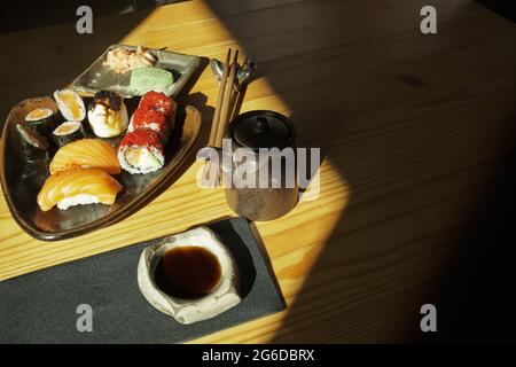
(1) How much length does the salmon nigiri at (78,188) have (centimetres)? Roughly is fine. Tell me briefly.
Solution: At full length, the salmon nigiri at (78,188) measures close to 8cm.
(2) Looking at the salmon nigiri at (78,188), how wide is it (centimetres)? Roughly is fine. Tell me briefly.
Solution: A grasp on the salmon nigiri at (78,188) requires a jaw opening of about 3cm.
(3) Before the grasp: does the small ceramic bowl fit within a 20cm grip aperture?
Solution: Yes
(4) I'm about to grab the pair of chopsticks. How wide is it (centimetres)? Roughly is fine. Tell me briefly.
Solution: The pair of chopsticks is approximately 2cm in width.
